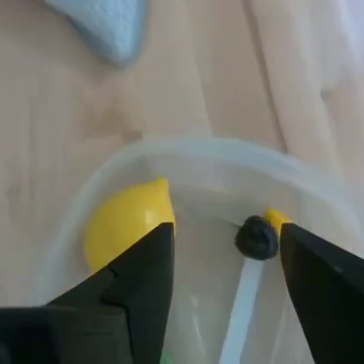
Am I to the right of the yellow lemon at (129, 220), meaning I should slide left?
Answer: yes
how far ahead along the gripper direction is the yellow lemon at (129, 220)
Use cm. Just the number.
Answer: 4.2
